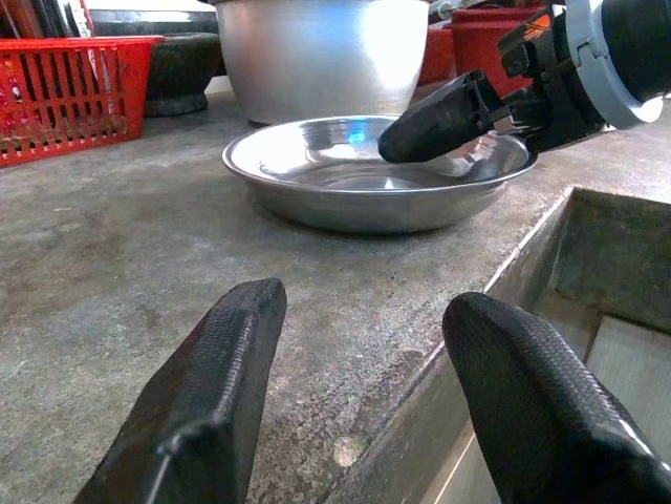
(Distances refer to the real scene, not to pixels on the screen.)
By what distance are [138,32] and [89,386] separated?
0.59m

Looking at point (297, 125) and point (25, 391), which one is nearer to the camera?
point (25, 391)

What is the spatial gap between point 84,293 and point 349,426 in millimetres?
119

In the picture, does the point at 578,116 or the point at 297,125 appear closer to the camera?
the point at 578,116

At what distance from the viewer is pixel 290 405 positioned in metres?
0.11

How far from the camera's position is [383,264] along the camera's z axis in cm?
18.0

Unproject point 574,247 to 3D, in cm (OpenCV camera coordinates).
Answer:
(14.9, -0.2, 26.9)

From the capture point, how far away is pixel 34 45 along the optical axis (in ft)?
0.96

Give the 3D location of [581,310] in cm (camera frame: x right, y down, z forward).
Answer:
(16.5, 4.1, 28.8)

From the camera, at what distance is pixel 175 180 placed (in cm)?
28.7

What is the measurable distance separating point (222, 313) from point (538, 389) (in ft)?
0.19

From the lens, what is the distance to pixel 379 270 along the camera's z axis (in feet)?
0.57

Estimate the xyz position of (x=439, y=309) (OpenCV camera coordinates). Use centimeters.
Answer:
(3.6, 2.1, 15.1)

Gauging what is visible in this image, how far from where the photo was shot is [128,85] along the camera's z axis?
36.5 cm

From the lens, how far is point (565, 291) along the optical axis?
286mm

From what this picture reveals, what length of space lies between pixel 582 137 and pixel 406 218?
9.3 centimetres

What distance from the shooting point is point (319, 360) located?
12.8 cm

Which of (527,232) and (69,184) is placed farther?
(69,184)

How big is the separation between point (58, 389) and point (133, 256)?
0.08 metres

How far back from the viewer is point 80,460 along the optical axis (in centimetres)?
9.8

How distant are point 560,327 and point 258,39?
0.33 m

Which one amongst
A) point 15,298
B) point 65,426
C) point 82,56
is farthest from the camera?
point 82,56

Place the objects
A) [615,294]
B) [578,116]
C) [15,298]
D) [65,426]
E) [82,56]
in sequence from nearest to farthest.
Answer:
1. [65,426]
2. [15,298]
3. [578,116]
4. [615,294]
5. [82,56]
